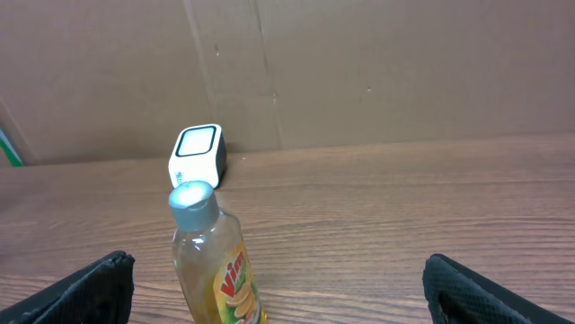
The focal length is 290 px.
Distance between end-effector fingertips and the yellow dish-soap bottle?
5 inches
